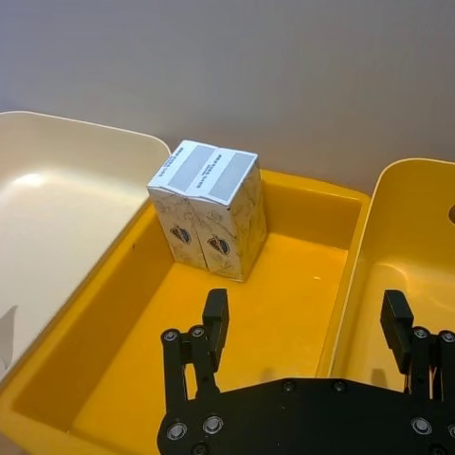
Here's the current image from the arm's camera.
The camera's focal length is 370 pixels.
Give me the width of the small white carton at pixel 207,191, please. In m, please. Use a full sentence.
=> The small white carton at pixel 207,191 measures 0.101 m across.
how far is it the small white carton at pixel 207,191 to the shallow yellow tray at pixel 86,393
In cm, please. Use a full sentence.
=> The direct distance between the small white carton at pixel 207,191 and the shallow yellow tray at pixel 86,393 works out to 17.3 cm.
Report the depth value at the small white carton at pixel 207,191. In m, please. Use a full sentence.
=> The small white carton at pixel 207,191 lies at roughly 0.271 m from the camera.
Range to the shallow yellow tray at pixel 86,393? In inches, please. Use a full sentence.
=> Along the camera's viewing axis, the shallow yellow tray at pixel 86,393 is 10.7 in out.
